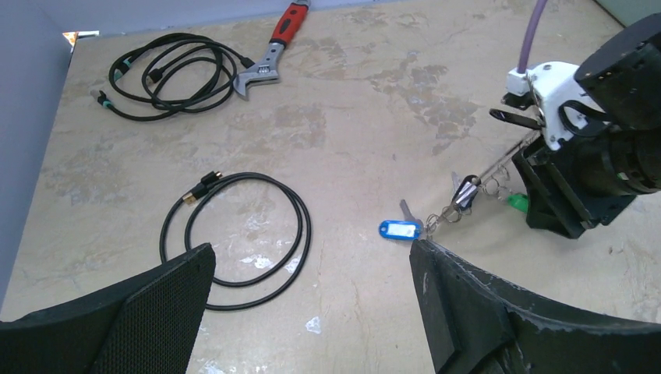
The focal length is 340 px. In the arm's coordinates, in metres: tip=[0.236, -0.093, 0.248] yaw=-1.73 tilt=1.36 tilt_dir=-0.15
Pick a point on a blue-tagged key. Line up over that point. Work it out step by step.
Blue-tagged key: pixel (399, 229)
Spot straight below the gripper: (334, 323)
Offset right in the image ≈ 0.075 m
Offset up in the image ≈ 0.098 m
Image right, in the arm's axes = (cos(yaw), sin(yaw)) = (cos(-1.73), sin(-1.73)) = (-0.159, -0.987)
Image up, in the arm's axes = (-sin(yaw), cos(yaw)) = (0.987, -0.159)
Move = offset right * image right + offset up * image up = 0.075 * (-0.159, -0.987) + 0.098 * (0.987, -0.159) = (0.085, -0.090) m
Target = tip + move = (0.236, -0.093) + (0.085, -0.090) = (0.321, -0.183) m
Distance to move = sqrt(0.085^2 + (-0.090)^2) = 0.124 m
Lined up already (within 0.02 m)? 0.124 >= 0.02, so no
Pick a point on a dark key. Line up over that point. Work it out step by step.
Dark key: pixel (466, 191)
Spot straight below the gripper: (334, 323)
Offset right in the image ≈ 0.154 m
Offset up in the image ≈ 0.137 m
Image right, in the arm's axes = (cos(yaw), sin(yaw)) = (cos(-1.73), sin(-1.73)) = (-0.159, -0.987)
Image up, in the arm's axes = (-sin(yaw), cos(yaw)) = (0.987, -0.159)
Move = offset right * image right + offset up * image up = 0.154 * (-0.159, -0.987) + 0.137 * (0.987, -0.159) = (0.111, -0.174) m
Target = tip + move = (0.236, -0.093) + (0.111, -0.174) = (0.347, -0.267) m
Distance to move = sqrt(0.111^2 + (-0.174)^2) = 0.206 m
Lined up already (within 0.02 m)? 0.206 >= 0.02, so no
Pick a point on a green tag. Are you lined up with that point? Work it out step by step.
Green tag: pixel (516, 202)
Spot straight below the gripper: (334, 323)
Offset right in the image ≈ 0.224 m
Offset up in the image ≈ 0.136 m
Image right, in the arm's axes = (cos(yaw), sin(yaw)) = (cos(-1.73), sin(-1.73)) = (-0.159, -0.987)
Image up, in the arm's axes = (-sin(yaw), cos(yaw)) = (0.987, -0.159)
Move = offset right * image right + offset up * image up = 0.224 * (-0.159, -0.987) + 0.136 * (0.987, -0.159) = (0.099, -0.243) m
Target = tip + move = (0.236, -0.093) + (0.099, -0.243) = (0.335, -0.336) m
Distance to move = sqrt(0.099^2 + (-0.243)^2) = 0.262 m
Lined up (within 0.02 m)? 0.262 >= 0.02, so no
